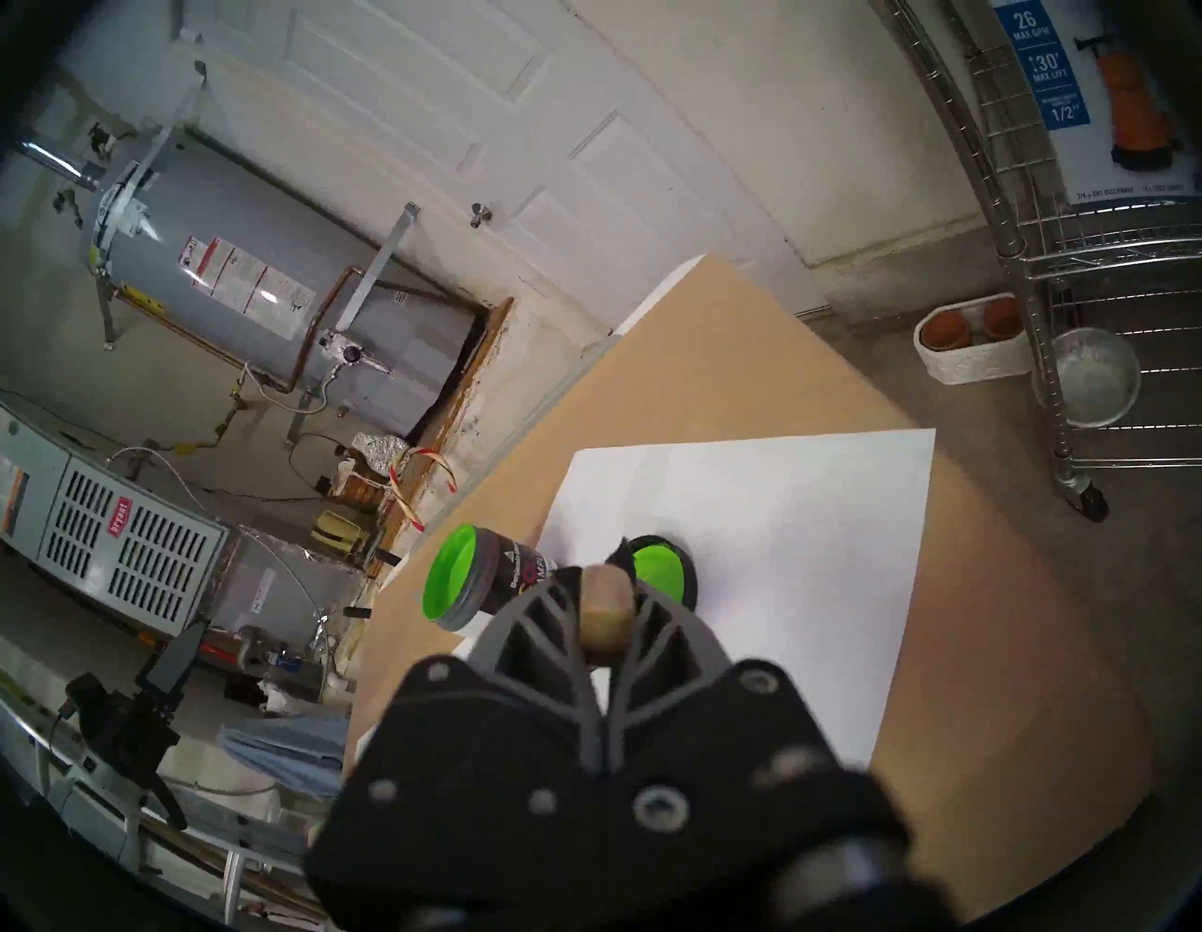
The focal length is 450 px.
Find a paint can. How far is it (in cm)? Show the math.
Position in the image: (481, 568)
Endpoints: (460, 628), (508, 538)
Size in the image = √((508 - 460)² + (628 - 538)²) = 102 px
True size ≈ 6.4 cm
Distance from the camera = focal length · true size / size in the image = 450 · 6.4 / 102 = 28.2 cm
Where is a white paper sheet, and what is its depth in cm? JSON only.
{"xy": [799, 532], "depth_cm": 20.7}
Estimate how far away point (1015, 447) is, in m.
0.745
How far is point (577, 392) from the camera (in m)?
0.459
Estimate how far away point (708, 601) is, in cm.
22.7
